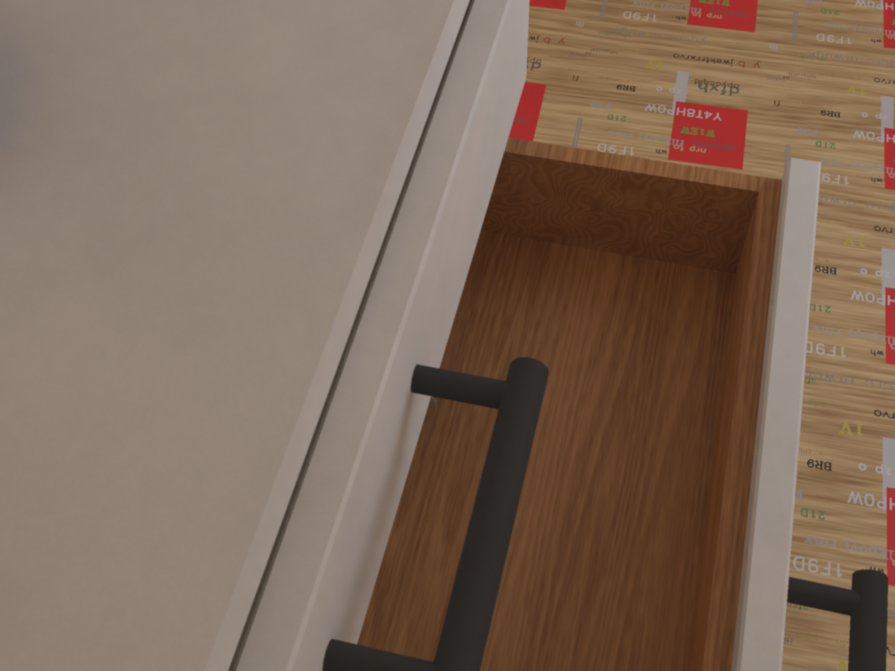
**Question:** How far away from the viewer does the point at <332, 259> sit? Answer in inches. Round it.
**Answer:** 11 inches

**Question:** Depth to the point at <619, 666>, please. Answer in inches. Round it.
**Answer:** 15 inches

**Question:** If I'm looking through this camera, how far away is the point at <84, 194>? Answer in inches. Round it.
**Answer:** 12 inches

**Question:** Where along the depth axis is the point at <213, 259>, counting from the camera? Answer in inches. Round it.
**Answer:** 11 inches

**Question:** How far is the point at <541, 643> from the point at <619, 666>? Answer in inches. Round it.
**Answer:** 1 inch

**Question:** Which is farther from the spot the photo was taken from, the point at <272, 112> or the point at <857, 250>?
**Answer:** the point at <857, 250>

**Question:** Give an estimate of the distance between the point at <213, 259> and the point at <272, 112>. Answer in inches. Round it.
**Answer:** 2 inches

